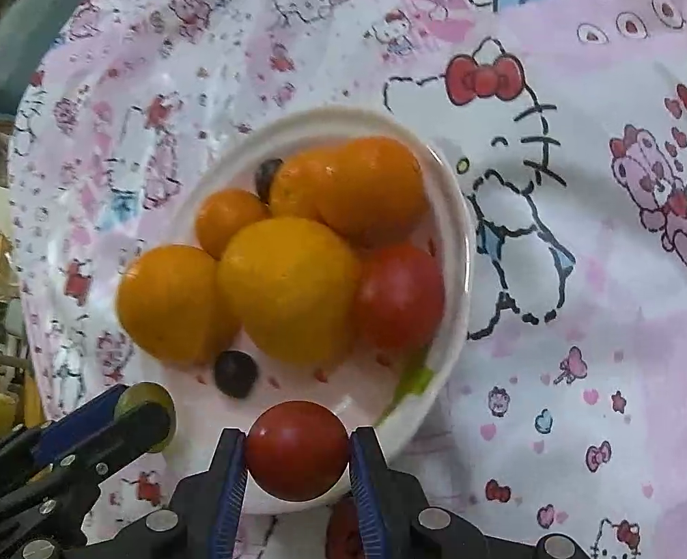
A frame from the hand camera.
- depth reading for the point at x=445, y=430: 138 mm
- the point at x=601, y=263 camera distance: 127 mm
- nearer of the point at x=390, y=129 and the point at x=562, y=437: the point at x=562, y=437
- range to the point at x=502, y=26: 163 mm
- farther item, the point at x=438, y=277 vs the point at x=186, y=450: the point at x=186, y=450
